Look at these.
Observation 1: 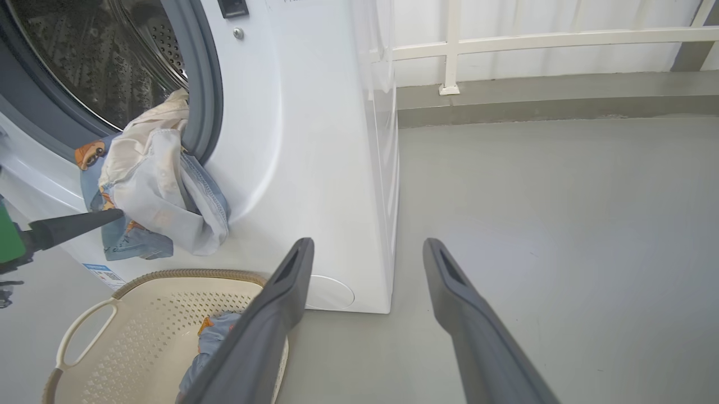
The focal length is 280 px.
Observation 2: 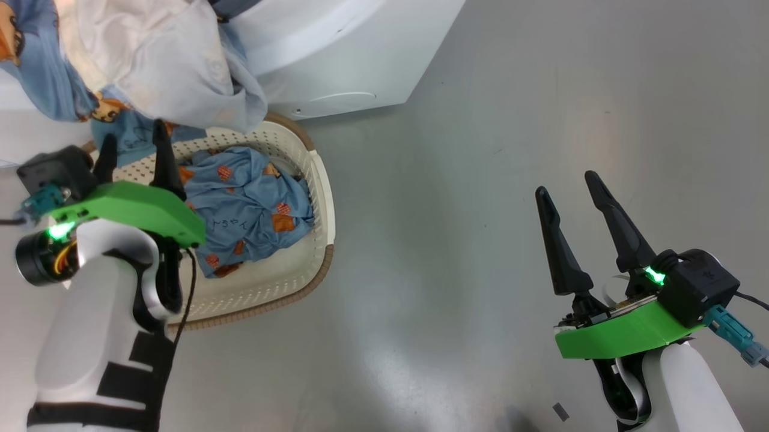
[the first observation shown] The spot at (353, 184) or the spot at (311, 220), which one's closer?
spot at (353, 184)
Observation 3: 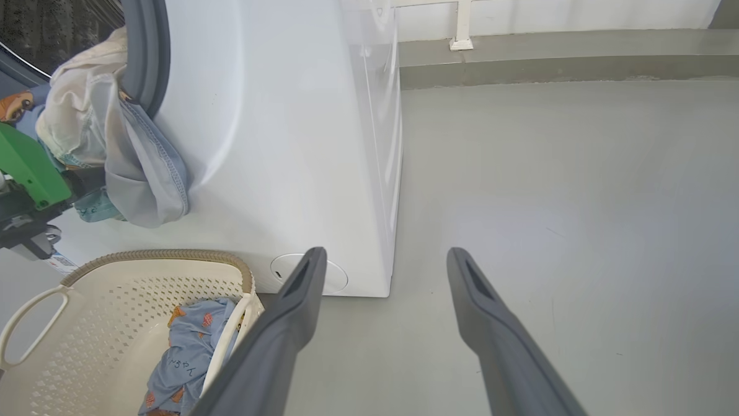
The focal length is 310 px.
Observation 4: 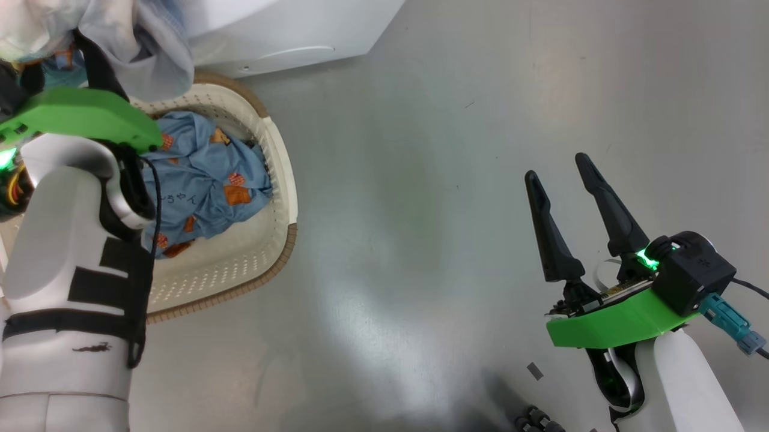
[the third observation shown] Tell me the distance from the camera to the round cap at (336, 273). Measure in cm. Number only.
38.9
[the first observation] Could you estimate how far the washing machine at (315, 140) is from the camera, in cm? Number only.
24.5
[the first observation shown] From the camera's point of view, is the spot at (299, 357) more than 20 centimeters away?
yes
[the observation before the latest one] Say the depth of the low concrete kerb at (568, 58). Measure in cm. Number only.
77.8
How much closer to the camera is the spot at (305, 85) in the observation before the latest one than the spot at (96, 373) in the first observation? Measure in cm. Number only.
15.2
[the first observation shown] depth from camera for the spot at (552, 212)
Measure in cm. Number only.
57.4
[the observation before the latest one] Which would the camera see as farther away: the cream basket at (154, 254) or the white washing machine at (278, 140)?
cream basket
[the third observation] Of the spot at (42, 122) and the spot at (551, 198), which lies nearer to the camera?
spot at (42, 122)
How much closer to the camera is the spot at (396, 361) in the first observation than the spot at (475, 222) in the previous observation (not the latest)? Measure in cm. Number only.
11.8
